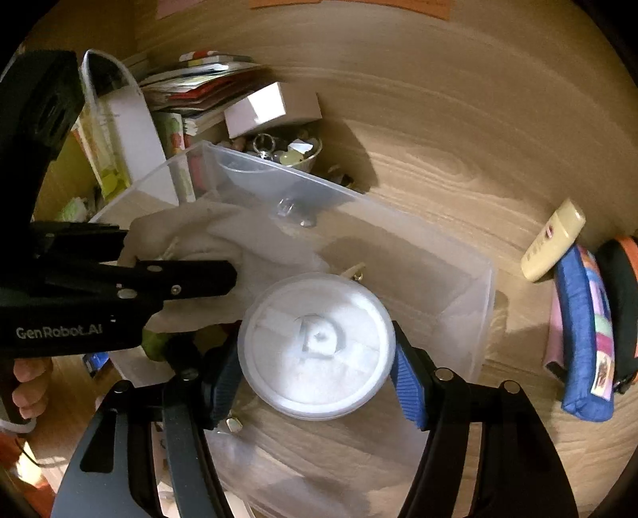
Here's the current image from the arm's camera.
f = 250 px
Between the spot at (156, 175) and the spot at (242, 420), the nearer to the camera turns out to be the spot at (242, 420).
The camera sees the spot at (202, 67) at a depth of 161 mm.
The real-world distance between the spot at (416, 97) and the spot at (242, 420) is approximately 298 mm.
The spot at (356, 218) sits 158 mm from the camera.
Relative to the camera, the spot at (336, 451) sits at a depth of 119 mm.
